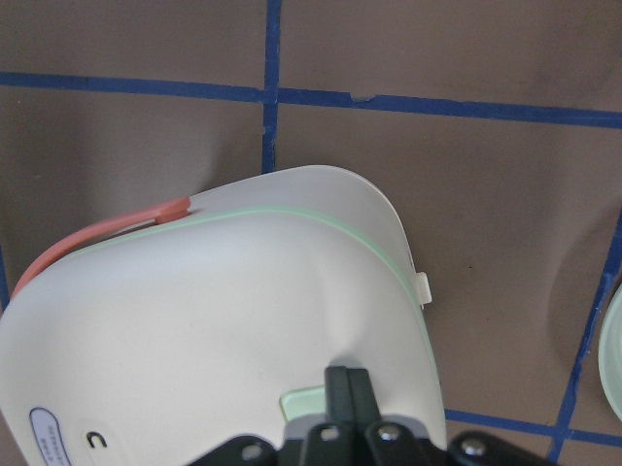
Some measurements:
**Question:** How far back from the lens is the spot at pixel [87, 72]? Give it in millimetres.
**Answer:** ~325 mm

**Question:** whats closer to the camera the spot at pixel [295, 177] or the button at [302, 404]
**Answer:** The button at [302, 404]

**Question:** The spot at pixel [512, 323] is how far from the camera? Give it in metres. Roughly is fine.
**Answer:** ~0.33 m

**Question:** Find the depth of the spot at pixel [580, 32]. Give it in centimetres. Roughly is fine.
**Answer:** ~27 cm

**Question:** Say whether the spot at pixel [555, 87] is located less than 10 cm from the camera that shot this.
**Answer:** No

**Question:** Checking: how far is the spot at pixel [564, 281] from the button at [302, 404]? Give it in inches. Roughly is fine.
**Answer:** ~9 in

